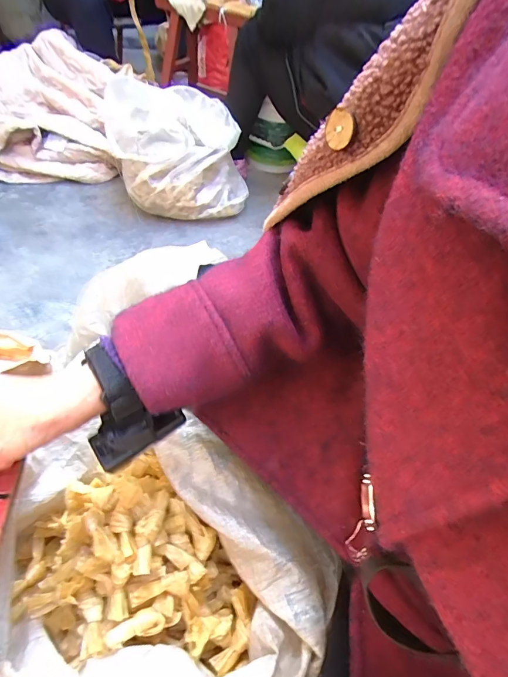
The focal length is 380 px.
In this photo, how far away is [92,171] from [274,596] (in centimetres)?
129.9

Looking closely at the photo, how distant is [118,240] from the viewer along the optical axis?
1.048 metres

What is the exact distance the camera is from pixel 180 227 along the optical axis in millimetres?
1109

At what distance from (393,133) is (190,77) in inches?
70.86

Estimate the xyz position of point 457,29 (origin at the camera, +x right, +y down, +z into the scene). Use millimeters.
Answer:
(85, -128, 157)

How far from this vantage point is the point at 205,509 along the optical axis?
0.351 metres

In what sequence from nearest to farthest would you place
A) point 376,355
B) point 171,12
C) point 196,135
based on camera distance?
point 376,355 < point 196,135 < point 171,12

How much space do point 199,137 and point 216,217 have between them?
230 millimetres

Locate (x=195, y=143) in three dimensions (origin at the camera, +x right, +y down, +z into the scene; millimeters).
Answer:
(-172, -570, 1101)

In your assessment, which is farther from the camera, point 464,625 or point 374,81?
point 374,81

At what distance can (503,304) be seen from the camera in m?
0.133

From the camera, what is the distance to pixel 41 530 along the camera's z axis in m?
0.391

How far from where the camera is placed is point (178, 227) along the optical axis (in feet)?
3.651

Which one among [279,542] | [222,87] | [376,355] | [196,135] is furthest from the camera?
[222,87]

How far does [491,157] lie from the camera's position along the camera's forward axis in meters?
0.116

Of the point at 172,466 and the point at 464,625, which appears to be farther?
the point at 172,466

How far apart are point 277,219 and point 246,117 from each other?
3.686 feet

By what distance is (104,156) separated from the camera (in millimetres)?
1176

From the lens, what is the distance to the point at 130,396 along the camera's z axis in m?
0.264

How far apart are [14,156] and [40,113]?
155 millimetres

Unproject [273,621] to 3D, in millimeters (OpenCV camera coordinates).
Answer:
(16, 237, 316)

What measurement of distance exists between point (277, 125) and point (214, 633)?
1.359 m
